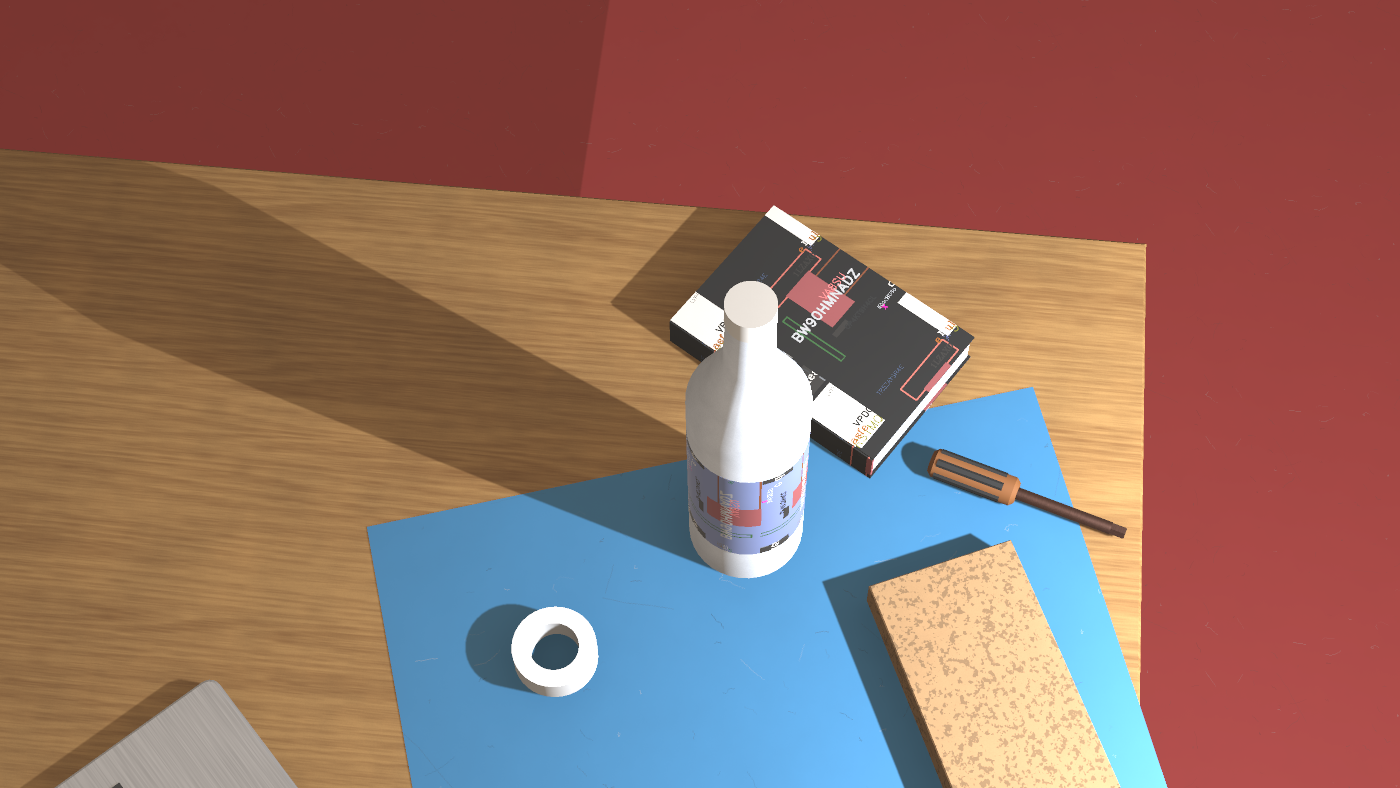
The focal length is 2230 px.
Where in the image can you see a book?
(835, 336)

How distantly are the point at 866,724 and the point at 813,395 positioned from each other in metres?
0.226

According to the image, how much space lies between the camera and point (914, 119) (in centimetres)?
264.3

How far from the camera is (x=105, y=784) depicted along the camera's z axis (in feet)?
4.616

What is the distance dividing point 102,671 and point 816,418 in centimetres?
49.8

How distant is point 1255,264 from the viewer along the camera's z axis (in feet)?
8.360

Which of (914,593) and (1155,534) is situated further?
(1155,534)

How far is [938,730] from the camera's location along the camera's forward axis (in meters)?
1.403

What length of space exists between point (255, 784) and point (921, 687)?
16.72 inches

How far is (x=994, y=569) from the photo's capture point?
1.453 meters

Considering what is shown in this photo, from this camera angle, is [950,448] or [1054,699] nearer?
[1054,699]

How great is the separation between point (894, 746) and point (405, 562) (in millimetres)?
345

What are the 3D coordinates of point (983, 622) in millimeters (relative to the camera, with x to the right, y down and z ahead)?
(182, 147, 1436)

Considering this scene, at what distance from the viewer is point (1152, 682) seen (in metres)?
2.320

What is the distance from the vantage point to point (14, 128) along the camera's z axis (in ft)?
8.689

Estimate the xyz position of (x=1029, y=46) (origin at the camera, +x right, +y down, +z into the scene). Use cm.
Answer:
(39.7, -41.8, 269.0)

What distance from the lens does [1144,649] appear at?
7.665 ft

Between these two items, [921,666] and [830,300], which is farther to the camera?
[830,300]
